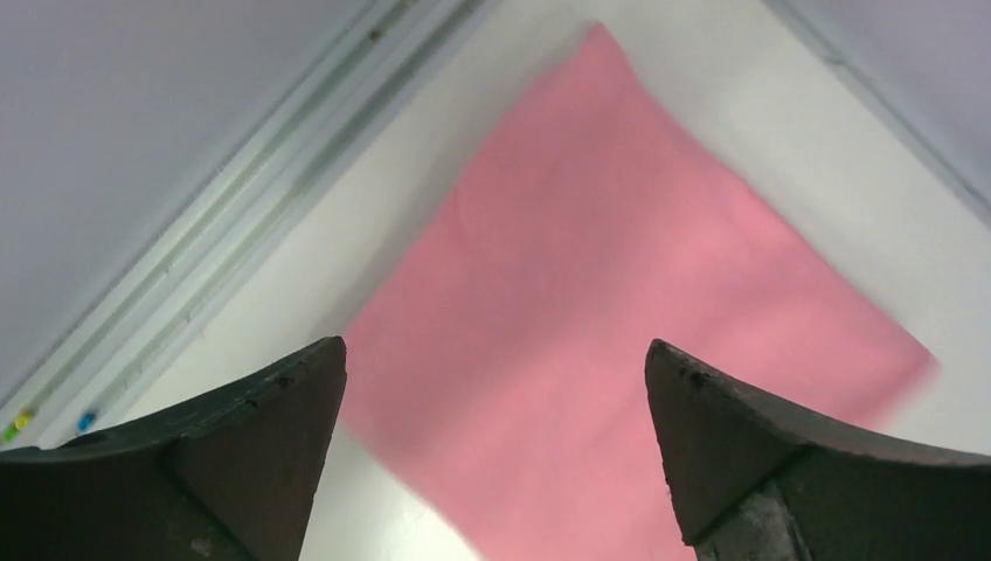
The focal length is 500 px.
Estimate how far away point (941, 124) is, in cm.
25.4
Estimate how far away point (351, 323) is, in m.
0.27
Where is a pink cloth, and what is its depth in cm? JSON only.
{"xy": [600, 246], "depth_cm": 26.5}
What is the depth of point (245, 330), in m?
0.27
